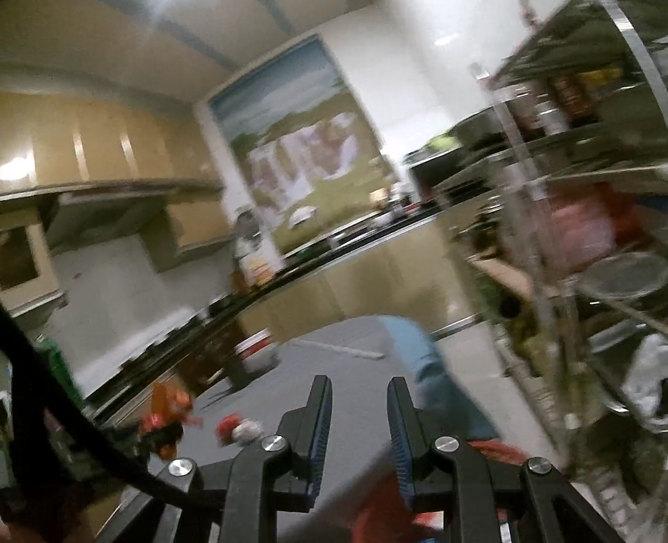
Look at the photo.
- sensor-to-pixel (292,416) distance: 0.09 m
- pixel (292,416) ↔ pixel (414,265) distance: 1.76 m
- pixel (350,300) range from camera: 1.89 m
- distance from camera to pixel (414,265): 1.78 m
